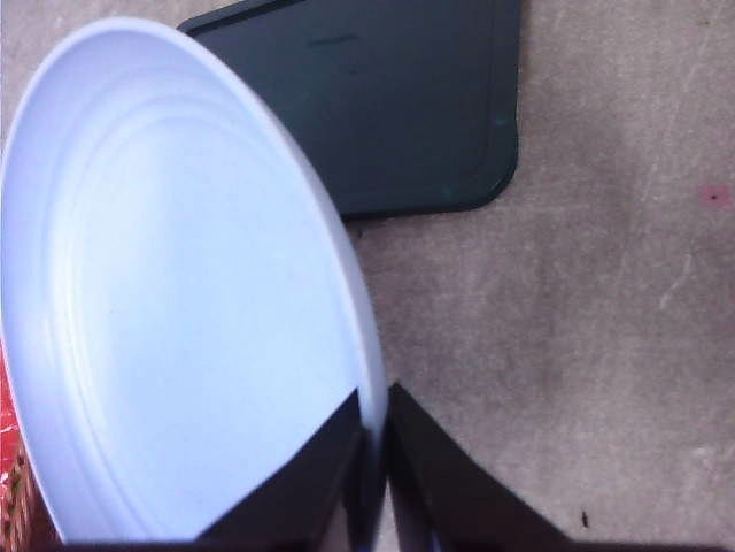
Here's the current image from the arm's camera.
Of the surface at [37, 467] and the surface at [484, 119], the more remote from the camera is the surface at [484, 119].
The scene depth at the plate near [173, 289] is 183 mm.
The surface at [163, 483] appears at a camera distance of 198 mm.
The z-distance from the camera to the surface at [202, 465] is 184 mm.
Judging by eye, the surface at [222, 506] is 175 mm from the camera.
The surface at [384, 443] sits 104 mm from the camera.
The z-distance from the camera to the surface at [559, 430] is 208 mm.
